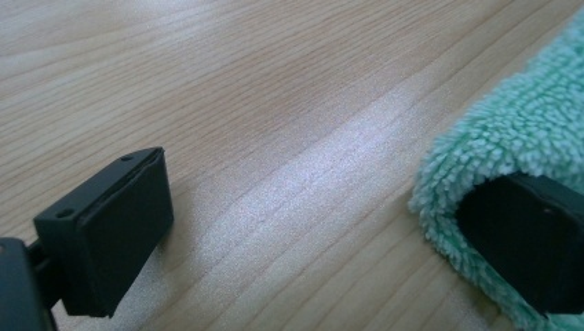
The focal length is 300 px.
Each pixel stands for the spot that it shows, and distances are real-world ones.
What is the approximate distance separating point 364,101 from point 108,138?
0.10m

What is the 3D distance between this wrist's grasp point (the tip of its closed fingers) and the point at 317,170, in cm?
0.8

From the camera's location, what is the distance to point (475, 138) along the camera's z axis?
7.8 cm

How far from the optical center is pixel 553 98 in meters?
0.08

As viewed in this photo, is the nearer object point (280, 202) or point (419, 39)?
point (280, 202)

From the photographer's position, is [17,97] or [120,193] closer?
[120,193]

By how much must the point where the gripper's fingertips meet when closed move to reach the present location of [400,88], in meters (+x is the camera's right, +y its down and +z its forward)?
(0.033, -0.032, 0.007)

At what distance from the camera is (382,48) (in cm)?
12.7

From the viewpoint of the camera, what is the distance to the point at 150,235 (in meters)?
0.08

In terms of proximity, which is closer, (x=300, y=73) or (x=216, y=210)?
(x=216, y=210)

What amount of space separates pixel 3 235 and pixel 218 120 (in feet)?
0.25

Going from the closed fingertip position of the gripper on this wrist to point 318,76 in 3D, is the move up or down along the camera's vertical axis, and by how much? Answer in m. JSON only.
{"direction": "up", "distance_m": 0.038}

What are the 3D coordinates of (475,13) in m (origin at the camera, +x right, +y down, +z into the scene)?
(0.085, -0.071, 0.137)

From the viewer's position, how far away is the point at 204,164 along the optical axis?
0.339ft

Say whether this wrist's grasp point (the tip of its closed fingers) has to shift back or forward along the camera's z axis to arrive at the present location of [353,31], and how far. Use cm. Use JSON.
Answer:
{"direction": "forward", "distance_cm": 1.9}

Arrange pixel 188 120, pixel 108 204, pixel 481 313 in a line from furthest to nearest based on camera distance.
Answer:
pixel 188 120
pixel 481 313
pixel 108 204

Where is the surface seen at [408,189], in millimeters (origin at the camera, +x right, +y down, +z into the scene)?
(40, 8, 102)

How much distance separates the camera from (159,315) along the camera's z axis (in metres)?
0.09

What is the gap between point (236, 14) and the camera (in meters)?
0.13

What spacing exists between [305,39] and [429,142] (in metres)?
0.07

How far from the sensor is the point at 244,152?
0.11 metres

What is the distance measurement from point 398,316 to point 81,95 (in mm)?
135

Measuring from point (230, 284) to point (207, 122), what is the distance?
57 mm

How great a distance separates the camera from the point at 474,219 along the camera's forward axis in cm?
7.8

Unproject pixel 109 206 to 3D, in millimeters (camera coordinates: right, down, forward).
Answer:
(-38, 8, 62)

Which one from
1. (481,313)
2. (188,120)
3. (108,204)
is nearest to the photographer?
(108,204)
